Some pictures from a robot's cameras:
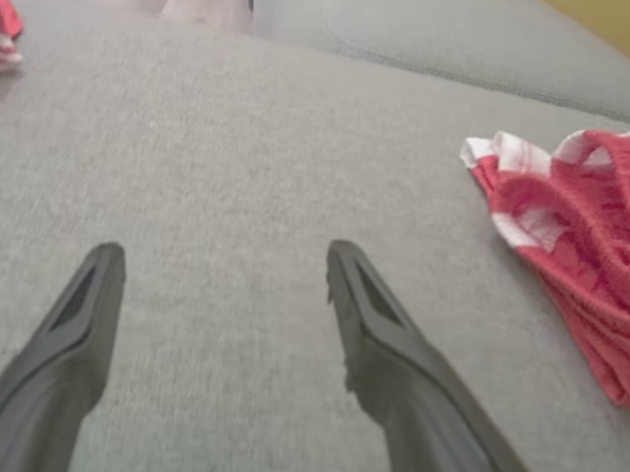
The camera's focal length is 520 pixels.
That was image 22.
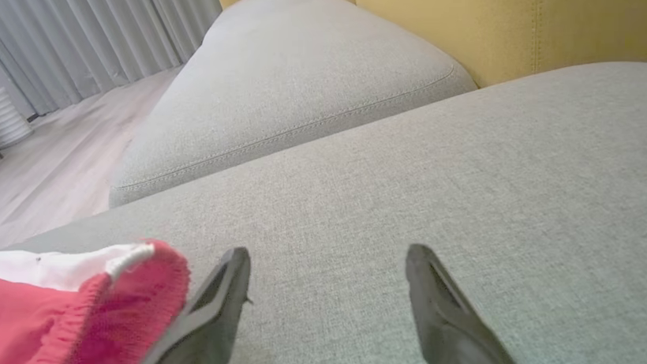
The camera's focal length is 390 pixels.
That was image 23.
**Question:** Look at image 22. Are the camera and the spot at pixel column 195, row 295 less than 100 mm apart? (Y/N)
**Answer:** N

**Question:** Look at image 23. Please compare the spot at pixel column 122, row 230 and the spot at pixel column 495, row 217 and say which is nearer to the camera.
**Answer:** Closer: the spot at pixel column 495, row 217

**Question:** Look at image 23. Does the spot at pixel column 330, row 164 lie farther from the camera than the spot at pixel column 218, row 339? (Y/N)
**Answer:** Y

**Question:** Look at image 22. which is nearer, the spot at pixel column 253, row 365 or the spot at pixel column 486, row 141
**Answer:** It's the spot at pixel column 253, row 365.

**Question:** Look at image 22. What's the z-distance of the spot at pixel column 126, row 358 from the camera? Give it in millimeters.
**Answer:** The spot at pixel column 126, row 358 sits about 150 mm away.

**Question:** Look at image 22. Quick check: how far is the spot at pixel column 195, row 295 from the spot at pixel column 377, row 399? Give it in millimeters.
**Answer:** The distance is about 101 mm.

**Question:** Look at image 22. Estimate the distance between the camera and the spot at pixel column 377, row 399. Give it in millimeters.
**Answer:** About 87 mm from the camera.

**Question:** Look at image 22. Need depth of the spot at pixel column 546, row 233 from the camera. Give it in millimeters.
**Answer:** 238 mm.

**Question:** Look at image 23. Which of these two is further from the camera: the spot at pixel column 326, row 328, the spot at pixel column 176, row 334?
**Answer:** the spot at pixel column 326, row 328

